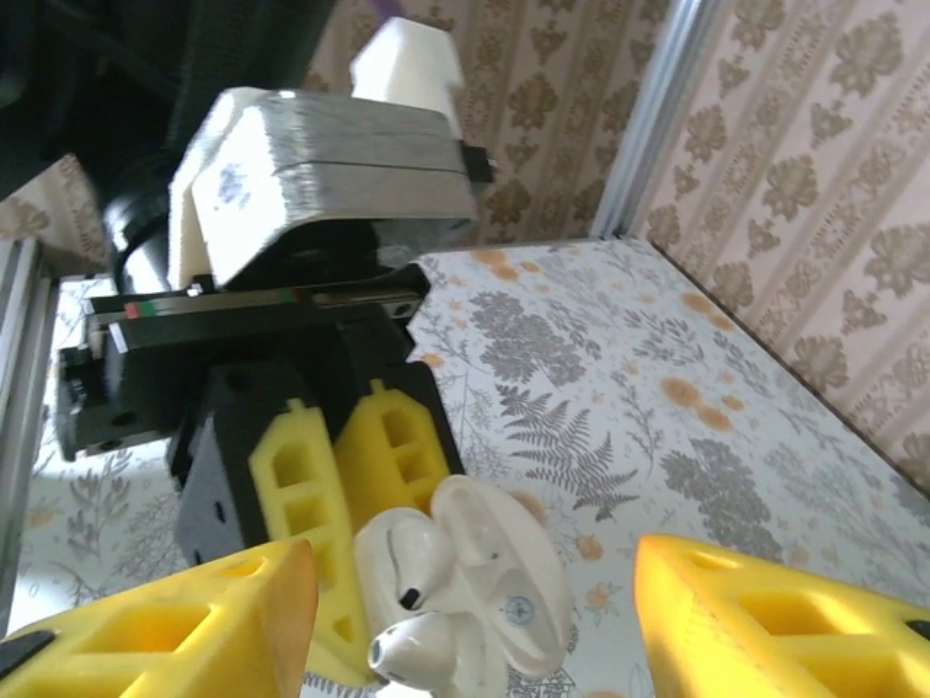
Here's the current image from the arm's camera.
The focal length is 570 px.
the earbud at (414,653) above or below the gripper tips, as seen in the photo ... below
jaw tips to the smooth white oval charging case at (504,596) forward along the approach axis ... 21 mm
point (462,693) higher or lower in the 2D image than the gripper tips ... lower
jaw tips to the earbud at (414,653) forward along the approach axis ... 8 mm
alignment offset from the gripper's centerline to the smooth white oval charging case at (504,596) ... right by 7 mm, down by 31 mm
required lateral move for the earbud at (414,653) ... left
